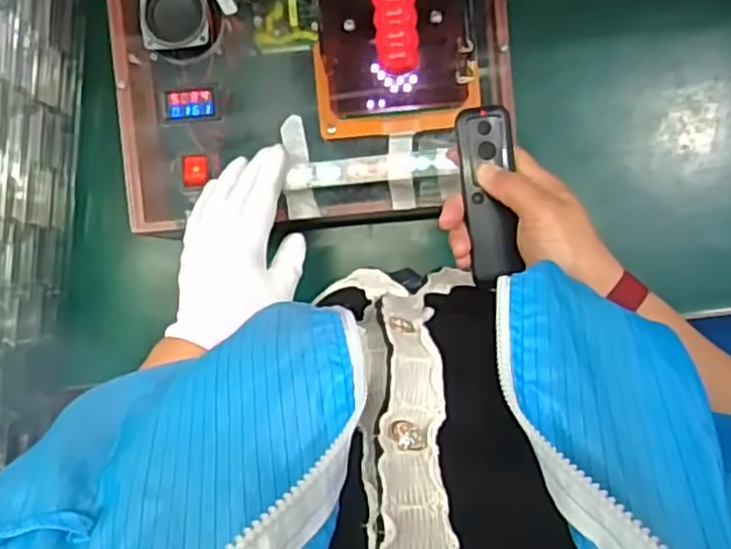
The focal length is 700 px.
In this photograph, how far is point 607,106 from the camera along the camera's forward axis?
0.631 metres

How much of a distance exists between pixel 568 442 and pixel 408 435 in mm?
59

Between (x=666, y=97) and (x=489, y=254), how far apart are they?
0.930 feet

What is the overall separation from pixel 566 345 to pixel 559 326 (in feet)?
0.038

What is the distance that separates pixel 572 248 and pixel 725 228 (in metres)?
0.299

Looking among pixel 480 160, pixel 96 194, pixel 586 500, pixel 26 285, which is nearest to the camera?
pixel 586 500

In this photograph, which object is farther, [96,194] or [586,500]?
[96,194]

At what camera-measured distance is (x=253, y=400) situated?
284 mm

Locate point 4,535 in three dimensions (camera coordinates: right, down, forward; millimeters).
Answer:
(-129, 94, 251)

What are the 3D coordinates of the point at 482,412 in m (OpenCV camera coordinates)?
(0.047, 0.055, 0.275)

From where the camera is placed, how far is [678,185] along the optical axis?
632mm

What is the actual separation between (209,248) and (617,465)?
0.356 m

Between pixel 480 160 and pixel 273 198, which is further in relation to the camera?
pixel 273 198

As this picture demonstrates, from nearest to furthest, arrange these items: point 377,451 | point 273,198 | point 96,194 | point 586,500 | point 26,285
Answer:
point 586,500 < point 377,451 < point 273,198 < point 26,285 < point 96,194

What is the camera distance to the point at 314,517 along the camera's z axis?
0.221 m

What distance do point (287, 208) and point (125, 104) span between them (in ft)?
0.500

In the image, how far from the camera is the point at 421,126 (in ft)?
1.783

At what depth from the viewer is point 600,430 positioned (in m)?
0.250

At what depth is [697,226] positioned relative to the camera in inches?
25.26

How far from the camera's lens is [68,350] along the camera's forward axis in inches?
25.46

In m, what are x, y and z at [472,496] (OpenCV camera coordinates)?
(0.038, 0.078, 0.241)

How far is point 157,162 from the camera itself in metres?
0.612

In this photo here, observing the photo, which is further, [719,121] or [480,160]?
[719,121]
